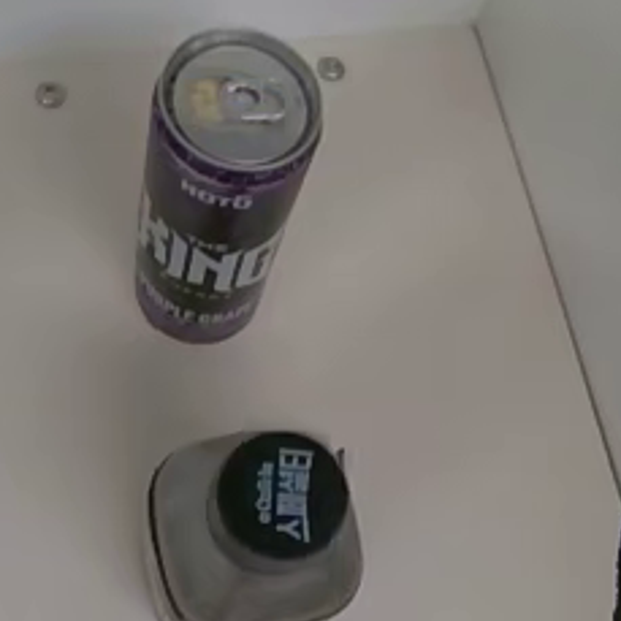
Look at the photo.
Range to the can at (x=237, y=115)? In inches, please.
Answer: 13.7
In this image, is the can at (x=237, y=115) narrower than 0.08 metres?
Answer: Yes.
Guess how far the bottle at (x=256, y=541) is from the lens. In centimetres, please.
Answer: 29.7
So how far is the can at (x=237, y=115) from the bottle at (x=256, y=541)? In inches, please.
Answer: 5.7
